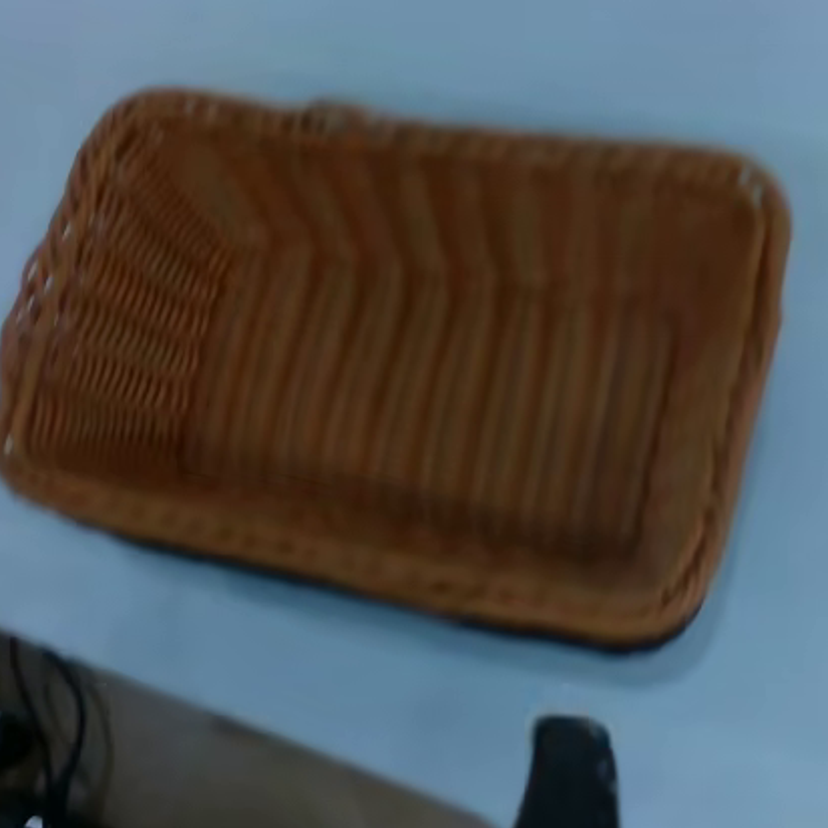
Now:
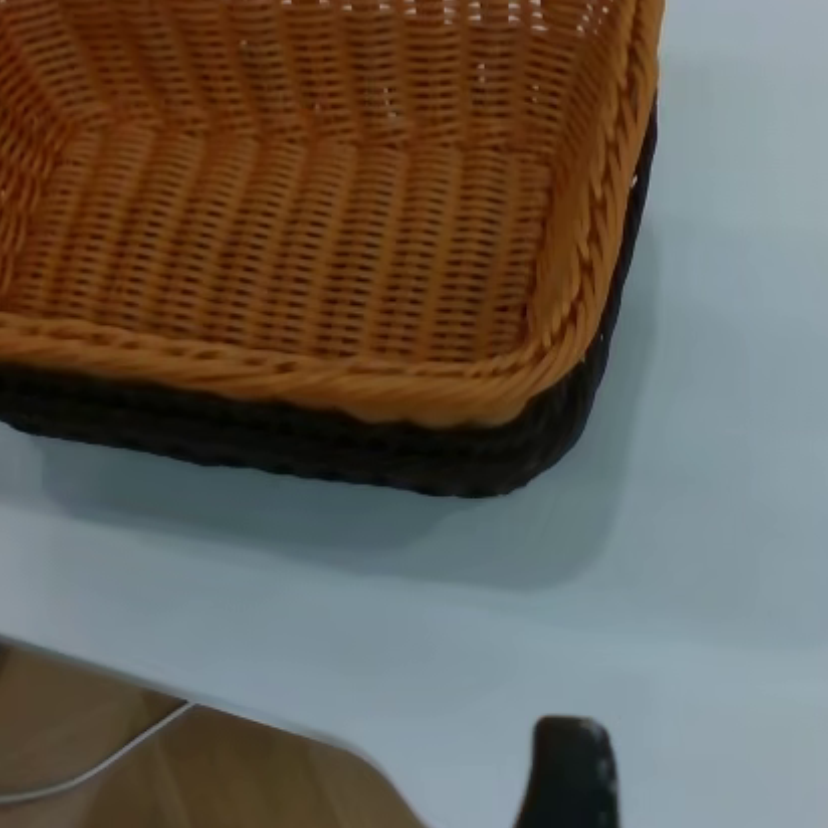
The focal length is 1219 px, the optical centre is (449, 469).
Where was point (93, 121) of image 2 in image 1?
[252, 247]
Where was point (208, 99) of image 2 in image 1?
[357, 238]
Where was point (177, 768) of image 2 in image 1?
hidden
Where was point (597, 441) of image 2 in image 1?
hidden
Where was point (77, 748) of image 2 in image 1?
hidden
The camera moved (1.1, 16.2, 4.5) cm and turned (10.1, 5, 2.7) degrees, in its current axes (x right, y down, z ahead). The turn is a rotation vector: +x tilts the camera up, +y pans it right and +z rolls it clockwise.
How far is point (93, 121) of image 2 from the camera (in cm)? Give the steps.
Match in image 1: (252, 247)
Lens distortion: small
Corrected for the turn = (252, 247) rotated by (-10.1, -5, -2.7) degrees = (140, 474)
Parallax in y = 474 - 121 = 353 px
Pixels from centre = 474 - 469 = 5 px
Depth = (focal length * move down - pixels from centre * move ahead) / parallax = (1219 * 16.2 - 5 * 4.5) / 353 = (19747.8 - 22.5) / 353 = 19725.3 / 353 = 55.9 cm
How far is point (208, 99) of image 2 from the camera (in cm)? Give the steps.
Match in image 1: (357, 238)
Lens distortion: small
Corrected for the turn = (357, 238) rotated by (-10.1, -5, -2.7) degrees = (246, 461)
Parallax in y = 461 - 99 = 362 px
Pixels from centre = 461 - 469 = -8 px
Depth = (focal length * move down - pixels from centre * move ahead) / parallax = (1219 * 16.2 - (-8) * 4.5) / 362 = (19747.8 - (-36)) / 362 = 19783.8 / 362 = 54.7 cm
